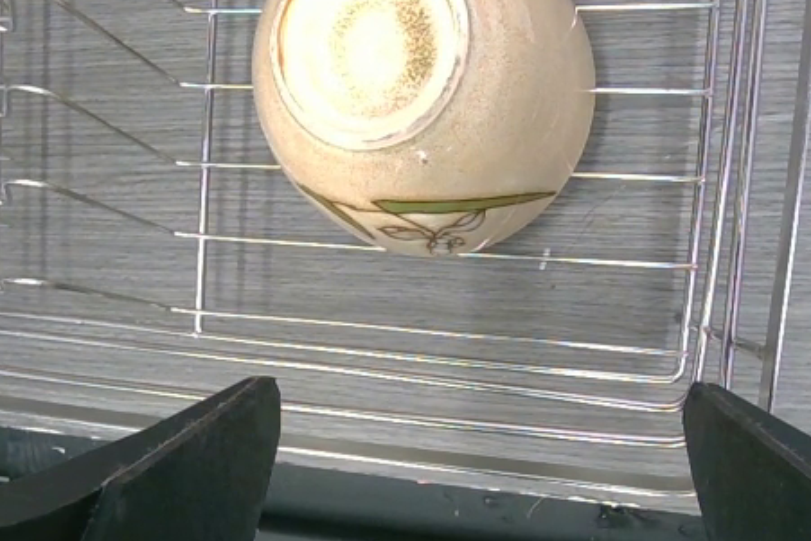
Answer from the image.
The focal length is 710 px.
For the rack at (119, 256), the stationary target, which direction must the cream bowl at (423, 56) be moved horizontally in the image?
Left.

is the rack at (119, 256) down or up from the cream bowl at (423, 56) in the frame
Down.

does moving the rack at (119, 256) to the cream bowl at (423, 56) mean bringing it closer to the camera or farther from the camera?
Closer.

